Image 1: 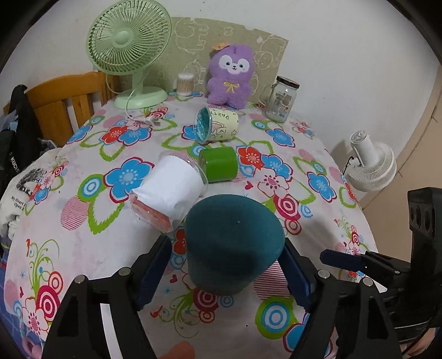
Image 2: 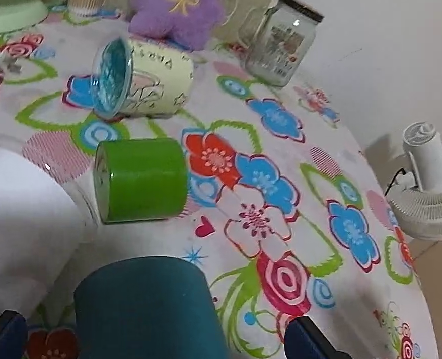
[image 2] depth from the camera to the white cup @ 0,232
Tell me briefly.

I'd estimate 9.3 cm.

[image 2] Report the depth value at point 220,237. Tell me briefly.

Its depth is about 21.7 cm.

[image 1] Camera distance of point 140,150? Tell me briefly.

Estimated at 28.1 cm.

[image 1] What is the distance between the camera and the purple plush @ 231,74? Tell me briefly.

Depth: 40.3 cm.

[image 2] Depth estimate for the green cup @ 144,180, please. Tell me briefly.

Around 16.8 cm.

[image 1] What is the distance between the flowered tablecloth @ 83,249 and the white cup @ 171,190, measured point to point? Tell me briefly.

About 14.6 cm.

